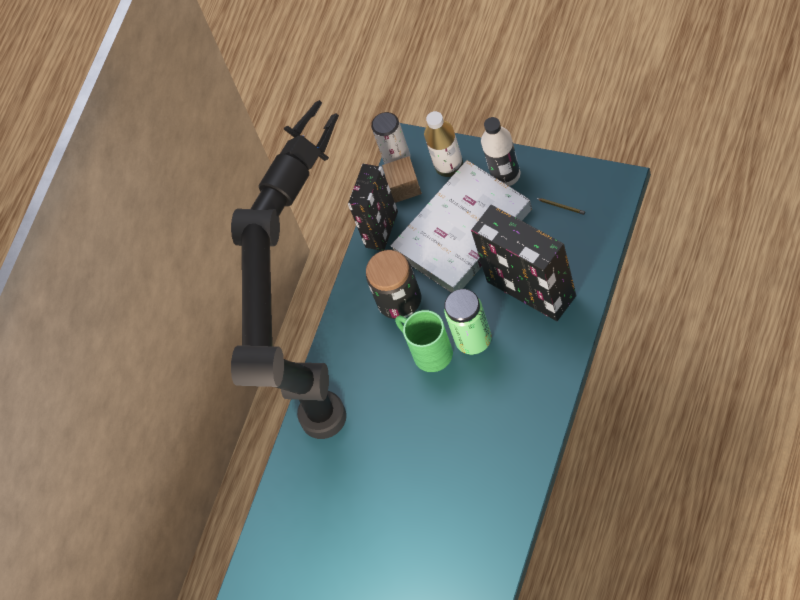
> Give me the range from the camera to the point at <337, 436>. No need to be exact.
Maybe 3.9 metres.
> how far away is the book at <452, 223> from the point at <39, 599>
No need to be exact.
Looks like 1.0 metres.
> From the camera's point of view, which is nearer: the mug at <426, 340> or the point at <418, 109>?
The closer one is the mug at <426, 340>.
